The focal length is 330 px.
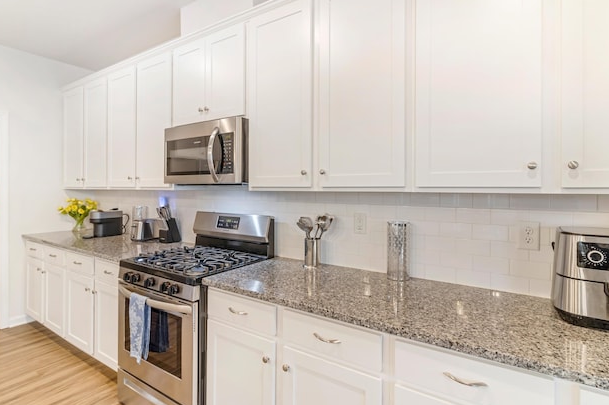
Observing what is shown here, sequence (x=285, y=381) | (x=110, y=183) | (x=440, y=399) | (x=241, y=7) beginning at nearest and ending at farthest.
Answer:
(x=440, y=399) → (x=285, y=381) → (x=241, y=7) → (x=110, y=183)

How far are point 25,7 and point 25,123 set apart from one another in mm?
1314

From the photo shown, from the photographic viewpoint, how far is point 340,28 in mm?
1625

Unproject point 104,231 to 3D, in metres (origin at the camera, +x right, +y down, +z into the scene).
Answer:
(-1.89, 0.28, 3.12)

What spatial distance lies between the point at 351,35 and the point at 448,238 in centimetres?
111

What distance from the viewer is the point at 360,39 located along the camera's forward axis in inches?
61.4

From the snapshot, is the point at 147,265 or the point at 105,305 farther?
the point at 105,305

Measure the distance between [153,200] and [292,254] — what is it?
67.2 inches

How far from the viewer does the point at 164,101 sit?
2.50 metres

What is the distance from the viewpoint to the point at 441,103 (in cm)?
136

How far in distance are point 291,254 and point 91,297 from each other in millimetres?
1566

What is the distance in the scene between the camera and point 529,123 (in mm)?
1184

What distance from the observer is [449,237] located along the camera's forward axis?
1634 millimetres

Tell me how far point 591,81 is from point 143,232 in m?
3.05

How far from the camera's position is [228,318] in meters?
1.60

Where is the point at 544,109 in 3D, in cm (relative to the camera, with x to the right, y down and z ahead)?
(85, -33, 116)

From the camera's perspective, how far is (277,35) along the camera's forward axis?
1.84 metres

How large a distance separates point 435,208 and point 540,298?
22.9 inches

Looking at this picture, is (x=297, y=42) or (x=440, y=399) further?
(x=297, y=42)

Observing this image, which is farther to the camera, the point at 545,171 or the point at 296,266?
the point at 296,266

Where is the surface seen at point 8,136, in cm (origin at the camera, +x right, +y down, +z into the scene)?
(-292, -65, 326)

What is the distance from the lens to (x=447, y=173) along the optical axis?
1.36 meters

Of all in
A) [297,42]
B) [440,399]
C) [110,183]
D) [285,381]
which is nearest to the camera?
[440,399]
